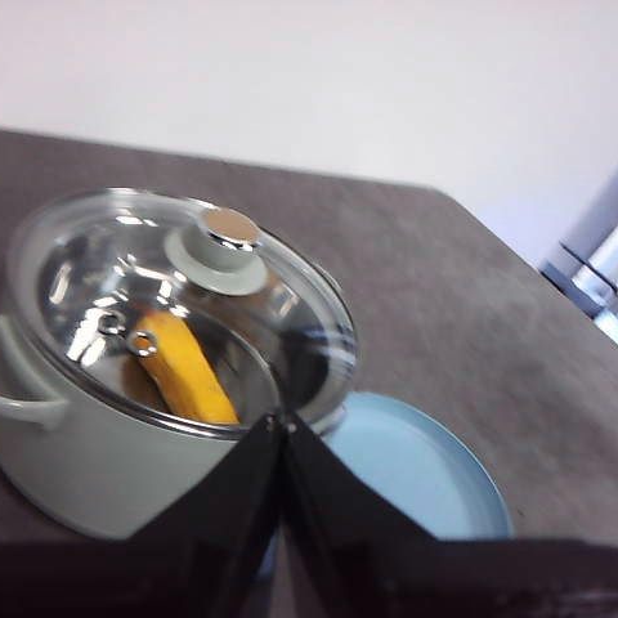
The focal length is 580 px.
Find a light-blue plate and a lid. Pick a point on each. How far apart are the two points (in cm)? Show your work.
Light-blue plate: pixel (394, 447), depth ≈ 54.8 cm
Lid: pixel (134, 282), depth ≈ 45.8 cm
Difference in the image plane ≈ 26.7 cm
Depth difference = 54.8 − 45.8 = 9.0 cm
Total distance = √(difference in the image plane² + depth difference²) = √(26.7² + 9.0²) = 28.2 cm
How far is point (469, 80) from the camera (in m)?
1.041
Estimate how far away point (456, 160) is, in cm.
119.0
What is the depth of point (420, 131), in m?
1.083
